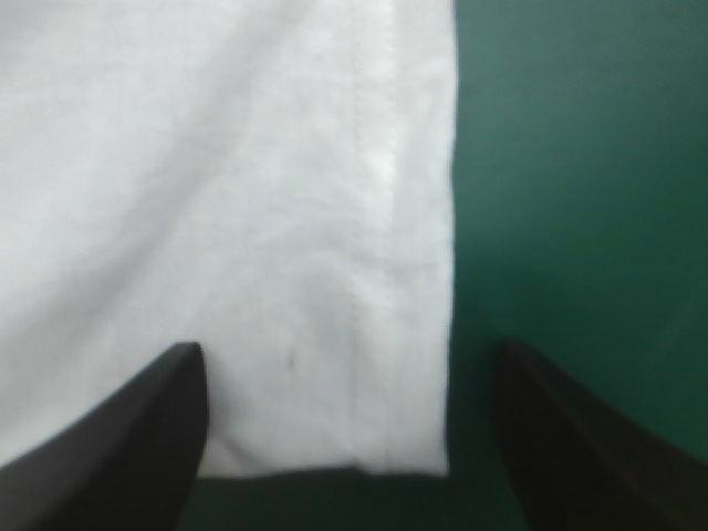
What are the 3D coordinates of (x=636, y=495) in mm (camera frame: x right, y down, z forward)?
(34, 31, 66)

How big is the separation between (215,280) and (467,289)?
0.180ft

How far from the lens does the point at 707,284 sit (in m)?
0.118

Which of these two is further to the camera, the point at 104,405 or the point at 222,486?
the point at 222,486

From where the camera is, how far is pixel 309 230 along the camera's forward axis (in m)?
0.117

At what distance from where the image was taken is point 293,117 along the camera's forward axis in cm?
11.2

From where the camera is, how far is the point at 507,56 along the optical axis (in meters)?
0.110

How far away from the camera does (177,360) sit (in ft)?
0.344

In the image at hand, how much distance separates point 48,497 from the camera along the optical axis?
6.4cm

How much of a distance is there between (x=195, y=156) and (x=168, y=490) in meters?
0.064

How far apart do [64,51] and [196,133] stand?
0.030 metres

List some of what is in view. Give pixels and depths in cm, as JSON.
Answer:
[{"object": "hem", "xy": [416, 276], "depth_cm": 11.9}]

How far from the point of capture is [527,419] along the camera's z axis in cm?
10.1

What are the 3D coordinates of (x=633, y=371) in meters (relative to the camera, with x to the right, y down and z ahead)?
(0.063, 0.029, 0.122)

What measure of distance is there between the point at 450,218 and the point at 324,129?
32 millimetres

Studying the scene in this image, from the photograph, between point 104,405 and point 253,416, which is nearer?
point 104,405

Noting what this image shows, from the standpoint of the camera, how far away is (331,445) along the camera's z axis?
12.6 cm
